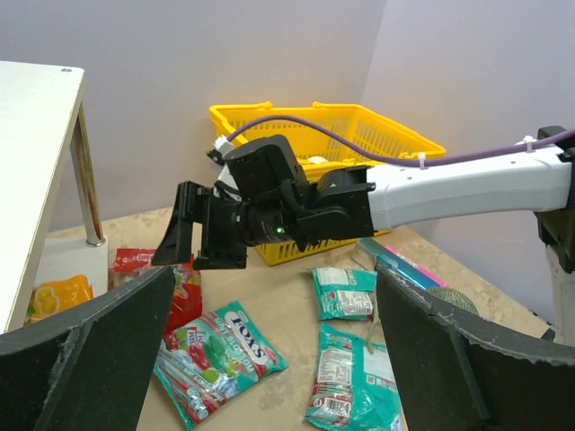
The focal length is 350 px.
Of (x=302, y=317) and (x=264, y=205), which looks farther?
(x=302, y=317)

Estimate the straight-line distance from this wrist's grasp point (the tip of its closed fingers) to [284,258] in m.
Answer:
0.57

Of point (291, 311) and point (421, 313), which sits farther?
point (291, 311)

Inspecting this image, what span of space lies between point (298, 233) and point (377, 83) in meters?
0.76

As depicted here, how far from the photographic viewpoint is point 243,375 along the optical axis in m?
0.48

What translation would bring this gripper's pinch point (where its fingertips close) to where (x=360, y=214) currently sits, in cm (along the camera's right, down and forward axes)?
(7.7, -2.9, 20.9)

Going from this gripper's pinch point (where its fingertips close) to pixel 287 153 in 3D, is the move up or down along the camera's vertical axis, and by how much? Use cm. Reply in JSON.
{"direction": "up", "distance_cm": 9.0}

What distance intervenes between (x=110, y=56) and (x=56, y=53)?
0.08 meters

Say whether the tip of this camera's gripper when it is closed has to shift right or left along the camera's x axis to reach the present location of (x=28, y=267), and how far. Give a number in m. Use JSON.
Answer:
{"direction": "left", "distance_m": 0.126}

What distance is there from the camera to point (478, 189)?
32.9cm

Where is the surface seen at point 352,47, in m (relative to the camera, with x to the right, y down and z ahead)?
(0.157, -0.453, 0.920)

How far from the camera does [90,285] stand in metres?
0.45

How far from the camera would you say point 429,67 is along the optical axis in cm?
85.1

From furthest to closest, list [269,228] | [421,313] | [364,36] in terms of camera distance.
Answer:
[364,36] → [269,228] → [421,313]

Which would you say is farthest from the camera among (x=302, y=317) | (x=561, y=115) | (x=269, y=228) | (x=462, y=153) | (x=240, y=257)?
(x=462, y=153)

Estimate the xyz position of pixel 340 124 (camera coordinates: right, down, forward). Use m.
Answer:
(0.132, -0.260, 0.968)

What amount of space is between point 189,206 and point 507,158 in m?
0.34

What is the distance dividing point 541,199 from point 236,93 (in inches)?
25.39

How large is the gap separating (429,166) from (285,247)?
0.39 m

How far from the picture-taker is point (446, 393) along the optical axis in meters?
0.08

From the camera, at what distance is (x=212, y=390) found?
0.46 metres

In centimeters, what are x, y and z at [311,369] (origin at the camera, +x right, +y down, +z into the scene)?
(2.8, 23.5, 54.2)

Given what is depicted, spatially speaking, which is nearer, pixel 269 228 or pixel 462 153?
pixel 269 228

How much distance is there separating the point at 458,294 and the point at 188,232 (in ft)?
1.43

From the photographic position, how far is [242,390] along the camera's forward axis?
0.48m

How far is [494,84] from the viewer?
74.5cm

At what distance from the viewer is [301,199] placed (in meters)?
0.37
